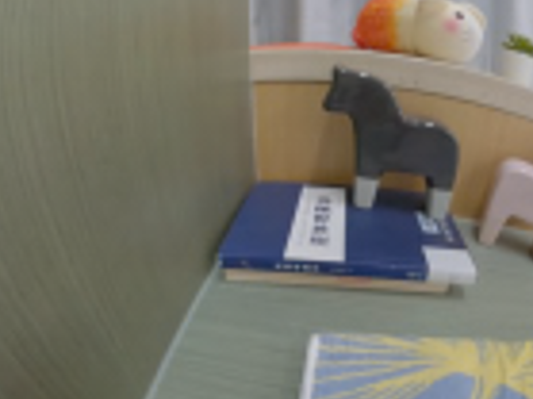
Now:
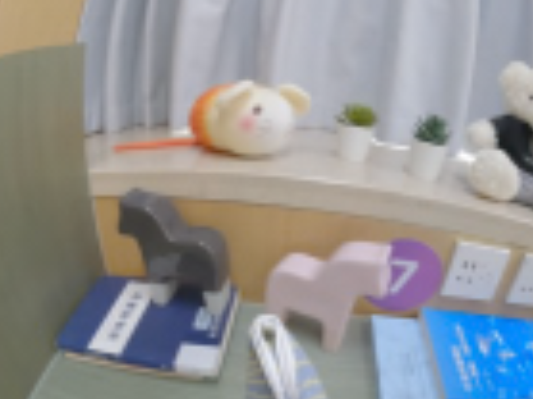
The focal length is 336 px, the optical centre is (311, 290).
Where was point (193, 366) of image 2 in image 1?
[450, 271]
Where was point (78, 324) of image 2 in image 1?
[253, 231]
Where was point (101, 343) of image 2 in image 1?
[303, 250]
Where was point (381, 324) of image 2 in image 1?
out of view
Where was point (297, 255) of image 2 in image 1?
[516, 160]
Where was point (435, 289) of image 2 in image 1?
out of view
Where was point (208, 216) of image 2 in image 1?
[420, 110]
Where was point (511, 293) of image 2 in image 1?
out of view
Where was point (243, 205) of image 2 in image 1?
[460, 102]
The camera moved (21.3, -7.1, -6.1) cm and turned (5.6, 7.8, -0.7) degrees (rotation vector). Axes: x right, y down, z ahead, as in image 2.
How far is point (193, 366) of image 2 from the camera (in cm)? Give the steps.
Same point in image 1: (450, 271)
Lens distortion: too large to triangulate
Depth ≈ 35.0 cm
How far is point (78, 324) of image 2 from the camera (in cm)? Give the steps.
Same point in image 1: (253, 231)
Lens distortion: too large to triangulate
Depth ≈ 37.2 cm
